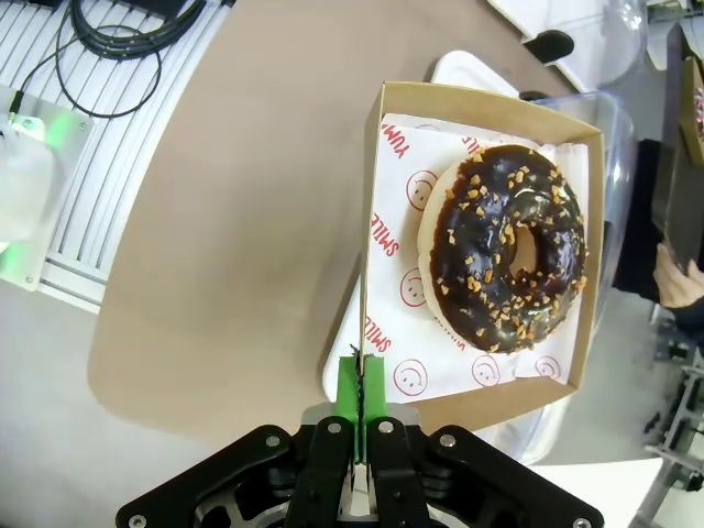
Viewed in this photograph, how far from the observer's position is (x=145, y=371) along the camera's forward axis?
14.27 inches

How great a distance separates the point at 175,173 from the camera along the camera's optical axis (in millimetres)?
351

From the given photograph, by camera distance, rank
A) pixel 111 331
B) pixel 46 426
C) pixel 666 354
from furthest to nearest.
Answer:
pixel 666 354 → pixel 46 426 → pixel 111 331

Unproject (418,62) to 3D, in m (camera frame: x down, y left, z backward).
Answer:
(-0.258, -0.081, -0.436)

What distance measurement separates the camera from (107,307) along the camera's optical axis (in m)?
0.34

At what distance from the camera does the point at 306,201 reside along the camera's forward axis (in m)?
0.41

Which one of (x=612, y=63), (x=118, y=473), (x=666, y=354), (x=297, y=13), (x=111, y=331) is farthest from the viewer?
(x=666, y=354)

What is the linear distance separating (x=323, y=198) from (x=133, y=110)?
0.956 ft

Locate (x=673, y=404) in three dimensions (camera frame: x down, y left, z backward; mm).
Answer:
(1350, -3310, -2970)

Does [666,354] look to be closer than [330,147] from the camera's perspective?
No

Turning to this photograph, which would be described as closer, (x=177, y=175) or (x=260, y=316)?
(x=177, y=175)

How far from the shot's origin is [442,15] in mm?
441

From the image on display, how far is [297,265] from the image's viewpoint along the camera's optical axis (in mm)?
413

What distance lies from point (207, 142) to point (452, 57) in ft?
0.99

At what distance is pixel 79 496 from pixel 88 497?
0.03 meters

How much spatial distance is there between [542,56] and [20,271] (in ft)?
2.66

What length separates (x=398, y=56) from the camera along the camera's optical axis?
42.5cm

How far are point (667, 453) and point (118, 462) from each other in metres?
3.98

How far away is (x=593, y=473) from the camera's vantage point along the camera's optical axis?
0.83 metres

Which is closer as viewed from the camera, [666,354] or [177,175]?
[177,175]

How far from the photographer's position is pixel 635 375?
2.51 m

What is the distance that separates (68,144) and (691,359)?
447.2 centimetres

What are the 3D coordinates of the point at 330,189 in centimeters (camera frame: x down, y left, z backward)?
(-8.9, 2.3, -41.6)
